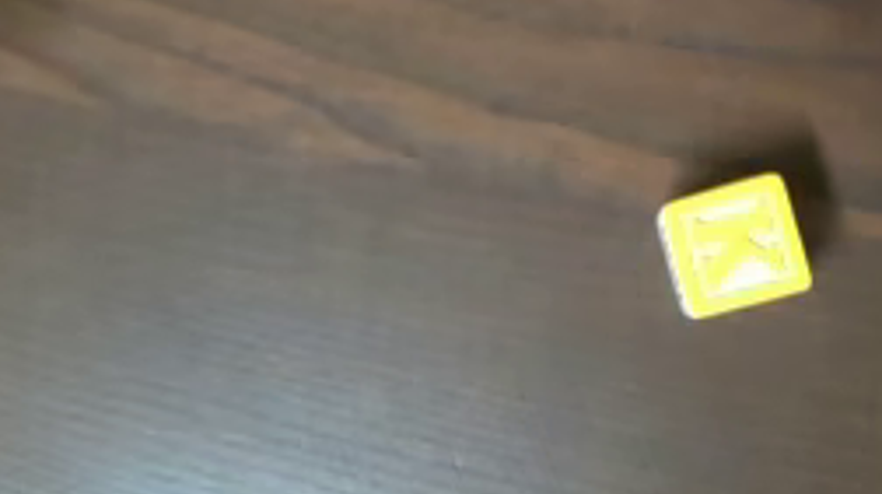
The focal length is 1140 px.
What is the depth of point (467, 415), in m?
0.33
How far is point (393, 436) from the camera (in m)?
0.34
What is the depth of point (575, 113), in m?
0.32
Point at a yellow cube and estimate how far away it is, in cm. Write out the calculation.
Pixel: (733, 247)
Endpoints: (668, 266), (796, 229)
Span in pixels = √((796 − 668)² + (266 − 229)²) = 133 px
Actual span ≈ 3.2 cm
Depth = focal length × actual span / span in pixels = 1140 × 3.2 / 133 = 27.4 cm
